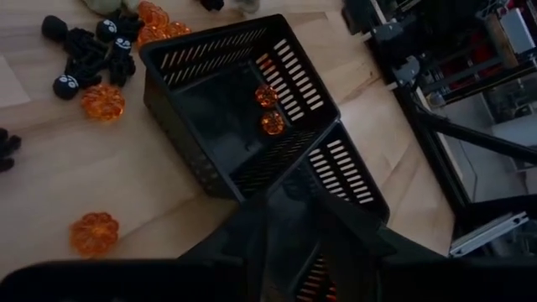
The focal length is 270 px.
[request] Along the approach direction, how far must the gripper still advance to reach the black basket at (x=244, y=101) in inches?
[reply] 6.6
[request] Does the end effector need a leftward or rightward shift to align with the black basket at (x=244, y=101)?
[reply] left
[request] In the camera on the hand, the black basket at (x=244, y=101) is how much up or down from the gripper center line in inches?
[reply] up by 0.5
